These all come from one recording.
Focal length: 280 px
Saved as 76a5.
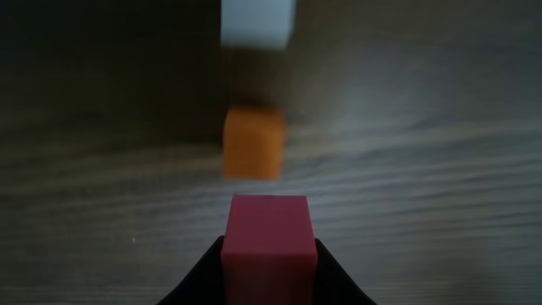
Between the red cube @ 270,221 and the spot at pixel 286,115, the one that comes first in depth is the red cube @ 270,221.
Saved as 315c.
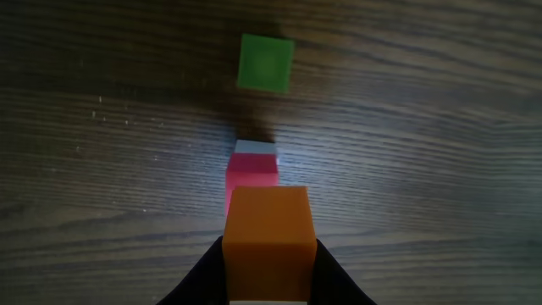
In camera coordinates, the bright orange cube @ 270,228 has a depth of 3 inches.
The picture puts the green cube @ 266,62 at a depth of 5 inches.
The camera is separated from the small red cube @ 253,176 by 5 inches.
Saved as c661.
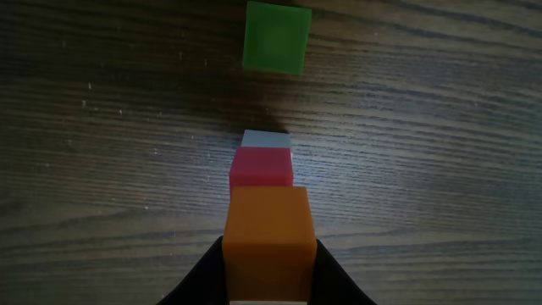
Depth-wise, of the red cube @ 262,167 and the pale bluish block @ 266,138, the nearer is the red cube.
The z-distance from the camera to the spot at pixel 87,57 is 6 inches.
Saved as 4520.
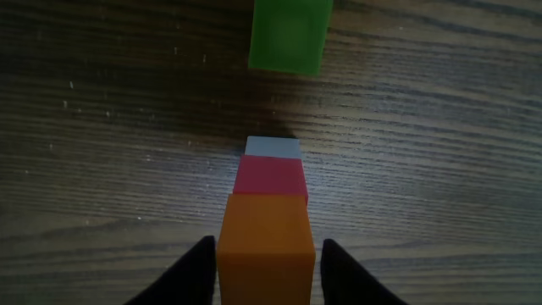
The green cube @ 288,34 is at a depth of 4 inches.
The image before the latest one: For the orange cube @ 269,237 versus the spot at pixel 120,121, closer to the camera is the orange cube @ 269,237.
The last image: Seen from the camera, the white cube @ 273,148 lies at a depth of 5 inches.
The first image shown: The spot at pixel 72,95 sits 5 inches from the camera.
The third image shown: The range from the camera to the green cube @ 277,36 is 4 inches.
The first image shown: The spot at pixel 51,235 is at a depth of 7 inches.
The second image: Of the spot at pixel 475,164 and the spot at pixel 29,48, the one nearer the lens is the spot at pixel 29,48.
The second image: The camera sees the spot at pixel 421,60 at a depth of 6 inches.
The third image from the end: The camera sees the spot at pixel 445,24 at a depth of 6 inches.
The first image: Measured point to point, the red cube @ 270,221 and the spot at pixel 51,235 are 6 inches apart.
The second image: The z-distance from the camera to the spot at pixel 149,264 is 8 inches.
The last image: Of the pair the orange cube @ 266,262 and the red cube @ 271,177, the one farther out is the red cube.
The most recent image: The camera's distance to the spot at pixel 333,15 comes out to 5 inches.
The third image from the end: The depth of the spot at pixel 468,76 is 7 inches.
